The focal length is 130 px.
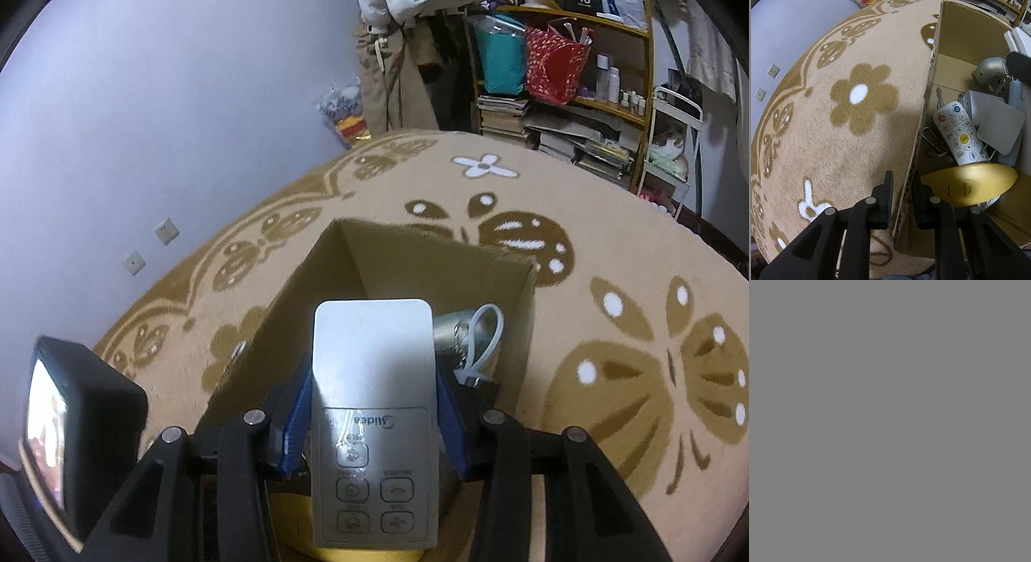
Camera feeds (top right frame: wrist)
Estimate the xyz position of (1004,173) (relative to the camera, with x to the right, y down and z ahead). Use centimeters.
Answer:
(13.2, 4.0, 10.9)

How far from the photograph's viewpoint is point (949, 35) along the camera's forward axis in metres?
0.134

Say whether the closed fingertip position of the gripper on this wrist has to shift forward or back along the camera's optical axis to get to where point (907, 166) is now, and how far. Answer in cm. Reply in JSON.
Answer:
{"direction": "forward", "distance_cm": 3.2}

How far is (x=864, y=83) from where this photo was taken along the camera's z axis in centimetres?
19.3

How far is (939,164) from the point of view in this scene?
159 millimetres

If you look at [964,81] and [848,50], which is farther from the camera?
[848,50]

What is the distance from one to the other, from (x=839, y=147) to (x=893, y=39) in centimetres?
21.8

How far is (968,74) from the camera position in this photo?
168mm

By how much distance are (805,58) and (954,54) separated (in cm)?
36.6

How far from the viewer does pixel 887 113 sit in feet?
0.583

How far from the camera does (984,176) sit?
0.118m

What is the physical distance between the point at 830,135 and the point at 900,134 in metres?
0.106

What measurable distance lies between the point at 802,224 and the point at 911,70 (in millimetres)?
333

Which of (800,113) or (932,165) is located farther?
(800,113)

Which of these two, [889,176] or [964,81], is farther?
[964,81]

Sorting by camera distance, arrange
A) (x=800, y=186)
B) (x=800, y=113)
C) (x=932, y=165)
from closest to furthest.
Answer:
1. (x=932, y=165)
2. (x=800, y=186)
3. (x=800, y=113)

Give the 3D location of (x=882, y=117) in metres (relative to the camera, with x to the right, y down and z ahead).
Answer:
(-0.011, -0.030, 0.178)

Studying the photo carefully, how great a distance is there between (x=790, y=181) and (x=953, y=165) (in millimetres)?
275

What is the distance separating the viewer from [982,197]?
11.8 centimetres

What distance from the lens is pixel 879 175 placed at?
0.547ft

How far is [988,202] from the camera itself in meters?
0.125

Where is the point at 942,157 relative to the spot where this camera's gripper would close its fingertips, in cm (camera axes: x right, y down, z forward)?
(5.5, -1.3, 2.9)

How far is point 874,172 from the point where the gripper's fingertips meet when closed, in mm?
49

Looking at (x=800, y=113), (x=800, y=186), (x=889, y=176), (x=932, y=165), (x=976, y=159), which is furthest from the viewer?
(x=800, y=113)

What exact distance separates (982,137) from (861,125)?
15.4cm

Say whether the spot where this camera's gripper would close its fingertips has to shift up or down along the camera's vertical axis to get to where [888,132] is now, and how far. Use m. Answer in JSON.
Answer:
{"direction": "up", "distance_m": 0.046}

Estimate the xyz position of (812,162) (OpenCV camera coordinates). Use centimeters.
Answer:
(-12.6, 3.5, 18.5)
